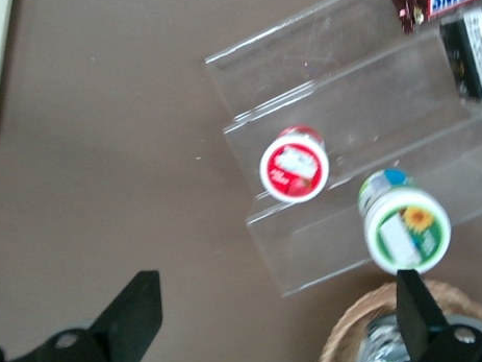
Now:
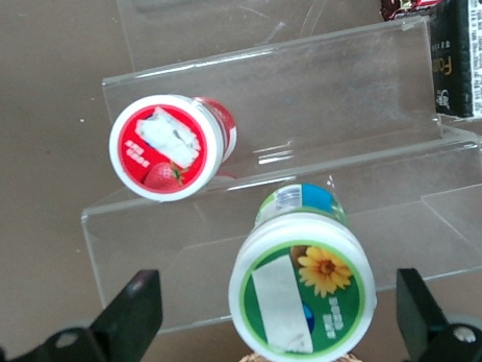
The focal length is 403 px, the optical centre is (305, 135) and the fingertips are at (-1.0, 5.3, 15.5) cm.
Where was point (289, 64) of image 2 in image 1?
[348, 87]
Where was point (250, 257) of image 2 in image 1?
[375, 221]
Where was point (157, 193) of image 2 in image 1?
[296, 198]
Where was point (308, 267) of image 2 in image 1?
[408, 219]
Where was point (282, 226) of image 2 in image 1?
[387, 200]
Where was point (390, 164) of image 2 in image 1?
[437, 142]
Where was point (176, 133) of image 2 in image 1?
[300, 158]
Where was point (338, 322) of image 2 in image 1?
[431, 245]
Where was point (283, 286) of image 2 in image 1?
[397, 232]
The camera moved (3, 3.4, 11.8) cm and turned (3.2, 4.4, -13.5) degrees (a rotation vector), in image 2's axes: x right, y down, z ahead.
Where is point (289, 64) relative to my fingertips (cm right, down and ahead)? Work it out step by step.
Match in image 1: (348, 87)
Lens distortion: small
Corrected for the turn = (348, 87) rotated by (-3.2, -4.4, 13.5) degrees = (324, 117)
Parallax in y = 117 - 64 = 53 px
Pixels from centre = 117 - 135 = -18 px
Depth = (focal length × move down - pixels from centre × move ahead) / parallax = (403 × 3.4 - (-18) × 11.8) / 53 = (1370.2 - (-212.4)) / 53 = 1582.6 / 53 = 29.9 cm
Right of the camera = (x - centre x) × depth / focal length = (289 - 305) × 29.9 / 403 = -1.2 cm
Down from the camera = (y - centre y) × depth / focal length = (64 - 135) × 29.9 / 403 = -5.3 cm
From the fingertips = (right, down, depth) - fingertips = (-1.2, -5.3, 29.9) - (-1.0, 5.3, 15.5) = (-0.2, -10.6, 14.4) cm
Between the fingers? no
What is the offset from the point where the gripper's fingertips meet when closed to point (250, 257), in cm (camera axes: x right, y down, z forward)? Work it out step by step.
Match in image 1: (375, 221)
Lens distortion: small
Corrected for the turn = (375, 221) rotated by (-3.2, -4.4, 13.5) degrees = (320, 254)
Parallax in x = 320 - 250 = 70 px
Pixels from centre = 320 - 305 = 15 px
Depth = (focal length × move right - pixels from centre × move ahead) / parallax = (403 × 3 - 15 × 11.8) / 70 = (1209 - 177) / 70 = 1032 / 70 = 14.7 cm
Right of the camera = (x - centre x) × depth / focal length = (250 - 305) × 14.7 / 403 = -2.0 cm
Down from the camera = (y - centre y) × depth / focal length = (257 - 135) × 14.7 / 403 = 4.5 cm
From the fingertips = (right, down, depth) - fingertips = (-2.0, 4.5, 14.7) - (-1.0, 5.3, 15.5) = (-1.0, -0.8, -0.8) cm
Between the fingers? yes
